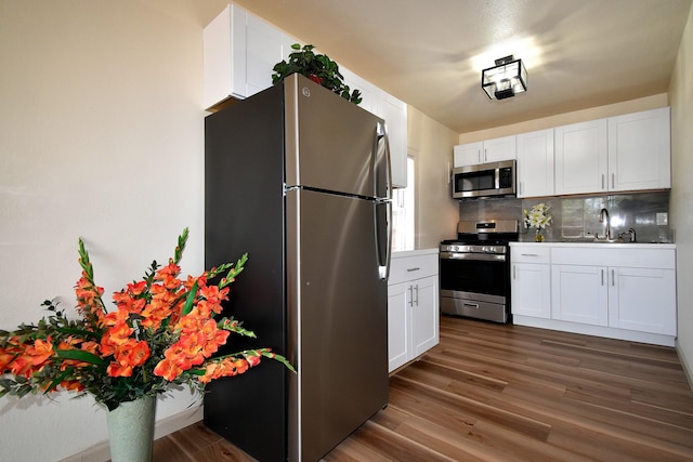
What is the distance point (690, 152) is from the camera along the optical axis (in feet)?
7.32

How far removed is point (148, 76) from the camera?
171 cm

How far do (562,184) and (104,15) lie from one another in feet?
14.4

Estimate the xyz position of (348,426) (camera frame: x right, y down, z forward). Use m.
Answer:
(0.01, 1.00, 1.64)

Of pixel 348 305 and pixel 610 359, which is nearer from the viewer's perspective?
pixel 348 305

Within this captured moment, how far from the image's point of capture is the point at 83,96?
1.50 m

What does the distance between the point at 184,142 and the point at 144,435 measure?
4.77 ft

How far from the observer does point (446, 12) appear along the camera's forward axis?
86.4 inches

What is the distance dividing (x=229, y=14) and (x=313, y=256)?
1.41 metres

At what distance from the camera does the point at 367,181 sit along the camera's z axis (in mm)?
1790

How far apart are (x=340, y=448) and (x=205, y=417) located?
80 cm

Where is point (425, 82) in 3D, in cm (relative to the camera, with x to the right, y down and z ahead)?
(79, -149, 324)

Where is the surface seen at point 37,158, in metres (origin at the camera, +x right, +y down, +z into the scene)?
(-1.33, -0.31, 1.38)

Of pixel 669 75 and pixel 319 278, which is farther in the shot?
pixel 669 75

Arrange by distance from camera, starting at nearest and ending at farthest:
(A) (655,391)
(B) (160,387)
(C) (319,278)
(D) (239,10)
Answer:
(B) (160,387) → (C) (319,278) → (D) (239,10) → (A) (655,391)

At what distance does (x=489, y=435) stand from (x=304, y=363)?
112 cm

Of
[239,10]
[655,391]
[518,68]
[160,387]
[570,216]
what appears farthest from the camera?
[570,216]

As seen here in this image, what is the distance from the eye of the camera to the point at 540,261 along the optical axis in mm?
3631

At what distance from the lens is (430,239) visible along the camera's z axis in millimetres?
4148

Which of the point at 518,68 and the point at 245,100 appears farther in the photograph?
the point at 518,68

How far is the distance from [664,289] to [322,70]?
361cm

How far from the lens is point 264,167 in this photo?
149 cm

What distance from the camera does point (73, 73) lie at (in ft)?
4.83
